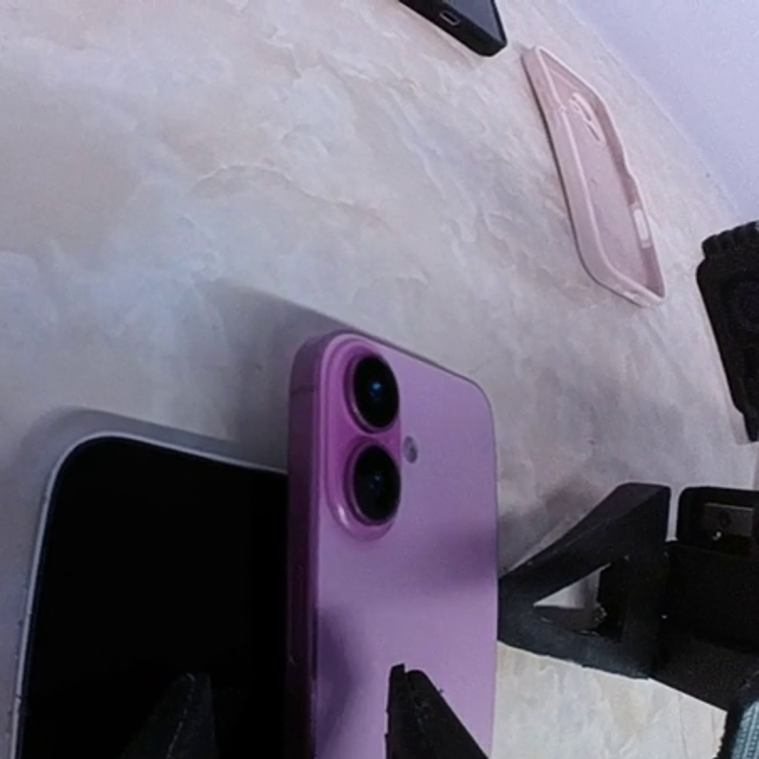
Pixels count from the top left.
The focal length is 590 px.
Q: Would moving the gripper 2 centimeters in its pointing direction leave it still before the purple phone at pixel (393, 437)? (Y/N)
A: Y.
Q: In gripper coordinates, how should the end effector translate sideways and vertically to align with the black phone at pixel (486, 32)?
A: Right 9.1 centimeters and up 14.2 centimeters.
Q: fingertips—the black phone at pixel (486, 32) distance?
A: About 27.8 centimeters.
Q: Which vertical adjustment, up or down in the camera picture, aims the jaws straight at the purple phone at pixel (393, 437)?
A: Up.
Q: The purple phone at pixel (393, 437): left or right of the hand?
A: Right.
